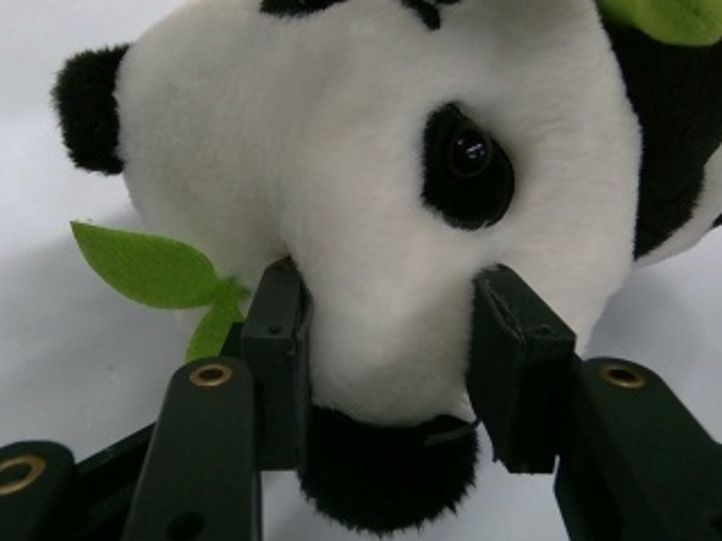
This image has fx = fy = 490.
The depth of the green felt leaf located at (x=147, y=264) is 101 mm.
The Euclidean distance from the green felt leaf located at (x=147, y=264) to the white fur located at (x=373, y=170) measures 51 mm.
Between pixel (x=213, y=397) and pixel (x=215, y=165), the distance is 63 mm.
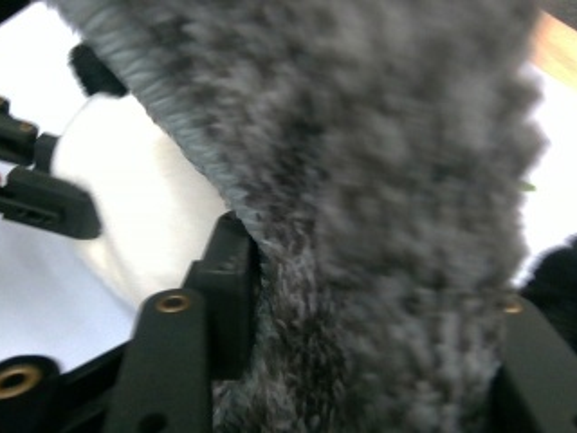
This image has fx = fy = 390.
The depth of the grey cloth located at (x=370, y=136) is 58 mm.
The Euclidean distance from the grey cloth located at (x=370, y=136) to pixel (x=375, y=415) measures 46 mm.
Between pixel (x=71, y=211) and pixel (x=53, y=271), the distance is 132 mm.
